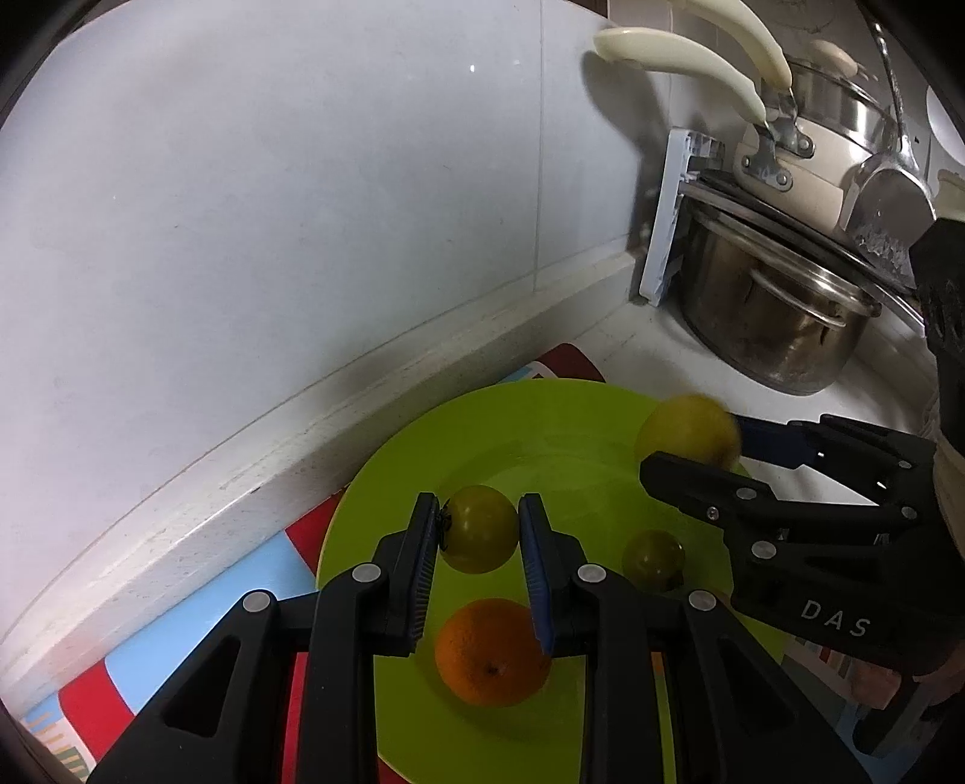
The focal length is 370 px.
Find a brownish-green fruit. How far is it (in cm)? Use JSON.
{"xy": [480, 523], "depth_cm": 10.6}
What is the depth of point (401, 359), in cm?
18.5
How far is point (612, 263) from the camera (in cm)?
27.5
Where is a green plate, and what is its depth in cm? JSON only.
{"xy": [558, 439], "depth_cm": 19.5}
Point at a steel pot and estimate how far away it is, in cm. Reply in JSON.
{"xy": [778, 316], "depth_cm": 19.7}
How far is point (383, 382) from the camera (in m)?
0.180
